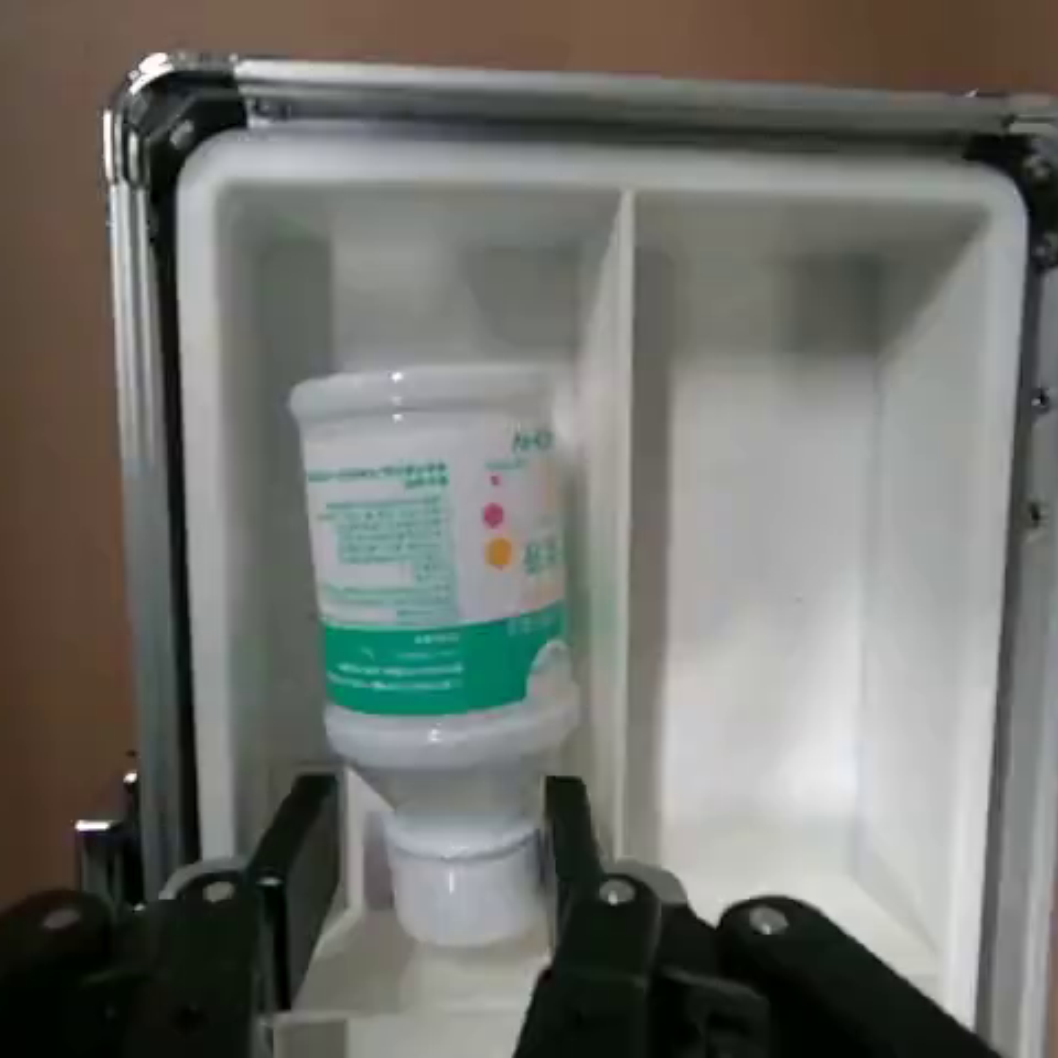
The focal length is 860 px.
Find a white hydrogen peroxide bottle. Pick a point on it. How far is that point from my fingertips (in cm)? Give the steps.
Where the fingertips would meet: at (443, 818), depth ~ 15.6 cm
White hydrogen peroxide bottle: at (433, 486), depth ~ 13.1 cm
Forward = object depth - fingertip depth = 13.1 - 15.6 = -2.5 cm
Right of the fingertips ~ 0.0 cm
Down from the fingertips ~ -5.9 cm
Distance = sqrt(forward**2 + right**2 + down**2) = sqrt((-2.5)**2 + 0.0**2 + (-5.9)**2) = 6.4 cm
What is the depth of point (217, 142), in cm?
12.5
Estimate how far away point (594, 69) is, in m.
0.24
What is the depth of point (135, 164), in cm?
12.3
